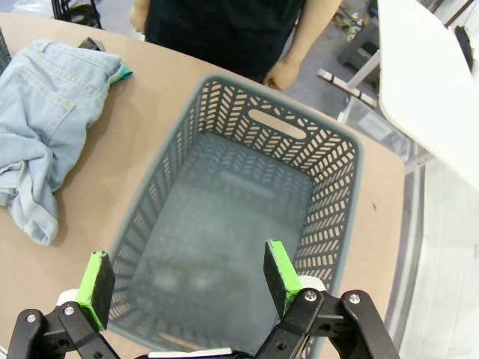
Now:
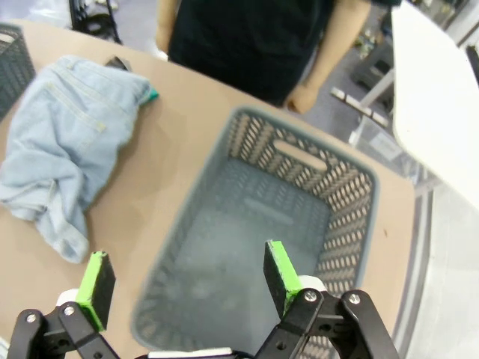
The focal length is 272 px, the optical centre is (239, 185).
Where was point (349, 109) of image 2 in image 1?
[336, 90]
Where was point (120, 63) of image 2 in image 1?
[93, 44]
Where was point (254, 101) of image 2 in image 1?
[231, 75]
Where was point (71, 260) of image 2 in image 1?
[41, 242]
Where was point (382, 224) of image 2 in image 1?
[369, 198]
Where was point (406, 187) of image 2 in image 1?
[394, 160]
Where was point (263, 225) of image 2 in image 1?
[241, 200]
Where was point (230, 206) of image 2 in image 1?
[205, 182]
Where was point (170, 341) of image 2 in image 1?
[141, 324]
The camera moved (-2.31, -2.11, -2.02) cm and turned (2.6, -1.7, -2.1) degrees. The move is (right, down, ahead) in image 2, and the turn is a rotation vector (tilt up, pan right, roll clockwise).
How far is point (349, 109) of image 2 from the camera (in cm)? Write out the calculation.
Match in image 1: (336, 90)
Lens distortion: too large to triangulate
Depth ≈ 172.9 cm
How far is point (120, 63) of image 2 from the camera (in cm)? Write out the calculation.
Match in image 1: (93, 44)
Lens distortion: too large to triangulate
Depth ≈ 40.9 cm
